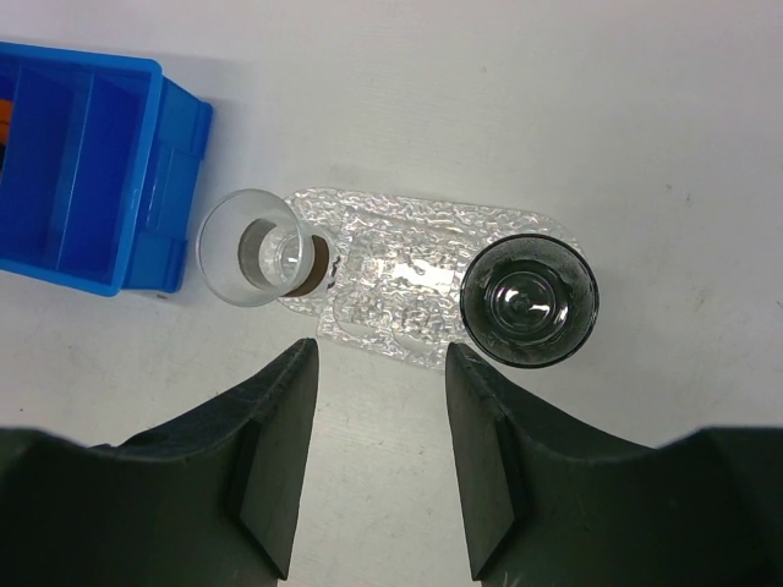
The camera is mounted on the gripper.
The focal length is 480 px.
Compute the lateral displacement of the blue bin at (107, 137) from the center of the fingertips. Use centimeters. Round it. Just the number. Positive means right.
-27
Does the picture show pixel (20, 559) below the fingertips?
yes
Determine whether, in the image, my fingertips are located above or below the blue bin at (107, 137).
below
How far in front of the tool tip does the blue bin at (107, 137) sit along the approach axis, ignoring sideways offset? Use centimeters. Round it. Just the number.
33
